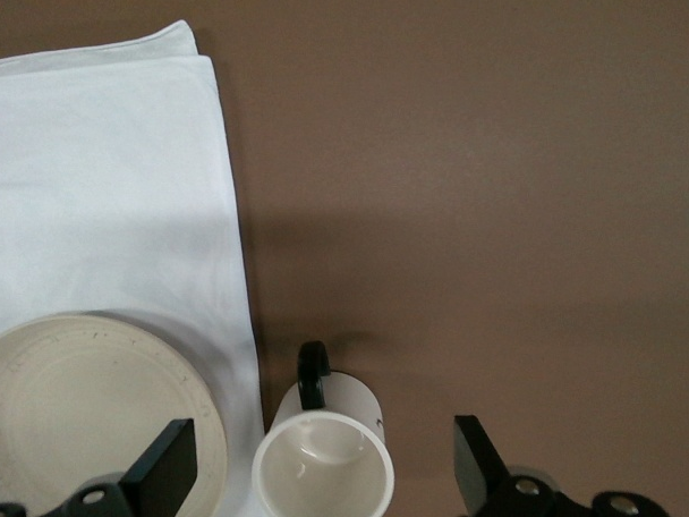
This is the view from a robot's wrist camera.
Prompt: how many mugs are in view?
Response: just one

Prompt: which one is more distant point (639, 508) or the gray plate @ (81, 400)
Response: the gray plate @ (81, 400)

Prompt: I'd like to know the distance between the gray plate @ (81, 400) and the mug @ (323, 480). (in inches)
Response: 8.5in

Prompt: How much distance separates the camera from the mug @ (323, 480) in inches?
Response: 13.9in

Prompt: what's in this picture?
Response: A wrist camera view of a cream plate on a folded white cloth, with a white mug with a black handle beside it and black gripper fingers at the bottom edge.

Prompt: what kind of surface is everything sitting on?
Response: It's a plain brown surface, probably a tabletop.

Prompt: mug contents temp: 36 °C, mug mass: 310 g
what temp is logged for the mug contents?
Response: The mug contents are logged at 36 °C.

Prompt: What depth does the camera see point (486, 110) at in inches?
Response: 13.2in

